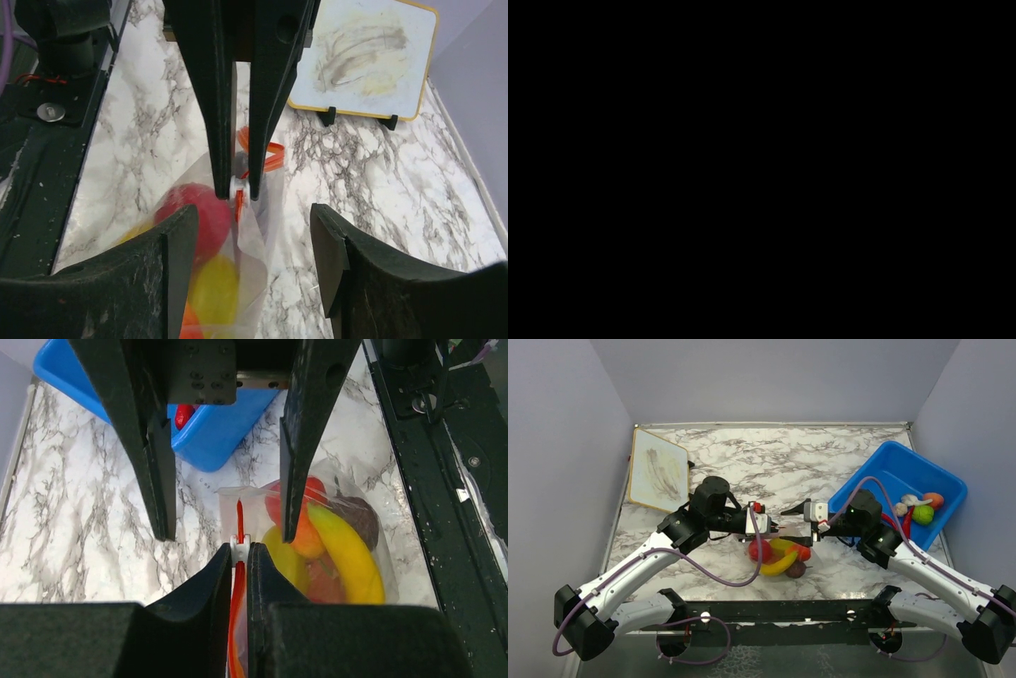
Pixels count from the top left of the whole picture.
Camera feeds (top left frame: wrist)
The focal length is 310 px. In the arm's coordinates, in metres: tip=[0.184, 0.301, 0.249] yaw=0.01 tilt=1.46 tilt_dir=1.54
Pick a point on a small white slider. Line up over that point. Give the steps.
Small white slider: at (240, 186)
Where the gripper would land: (254, 209)
Error right in the picture: about -0.010 m
Error up in the picture: about 0.007 m
Picture right, in the arm's axes = (cos(yaw), sin(yaw)) = (cos(0.01), sin(0.01)) = (1.000, 0.010)
Picture up, in the arm's axes = (-sin(yaw), cos(yaw)) = (-0.010, 1.000)
Move = error right * picture right + error up * picture up = -0.010 * (1.000, 0.010) + 0.007 * (-0.010, 1.000) = (-0.010, 0.007) m
Target = tip + move = (0.184, 0.301) + (-0.010, 0.007) = (0.174, 0.308) m
Length of the move = sqrt((-0.010)^2 + 0.007^2) = 0.012 m
Lined up before moving (within 0.02 m)? 0.012 < 0.02, so yes
